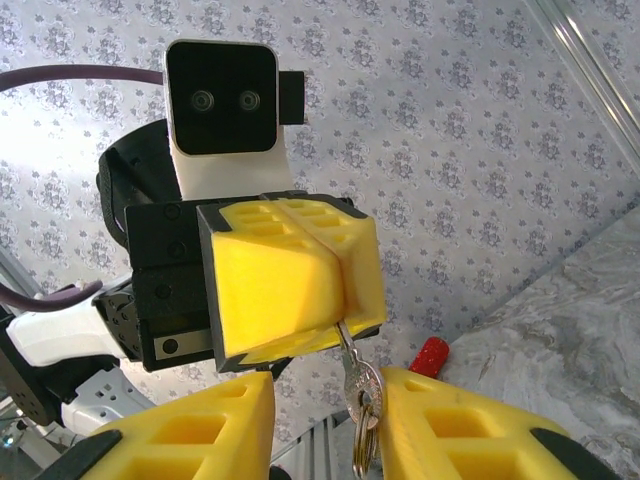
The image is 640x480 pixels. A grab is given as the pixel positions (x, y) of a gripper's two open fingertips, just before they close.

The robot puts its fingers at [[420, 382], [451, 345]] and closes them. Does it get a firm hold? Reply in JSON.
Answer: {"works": true}

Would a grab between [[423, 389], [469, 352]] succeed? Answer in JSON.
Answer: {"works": false, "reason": "slips"}

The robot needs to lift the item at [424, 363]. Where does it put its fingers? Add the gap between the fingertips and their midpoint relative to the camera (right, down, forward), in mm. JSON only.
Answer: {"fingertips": [[415, 382], [456, 345]], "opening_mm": 88, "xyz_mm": [182, 195, 617]}

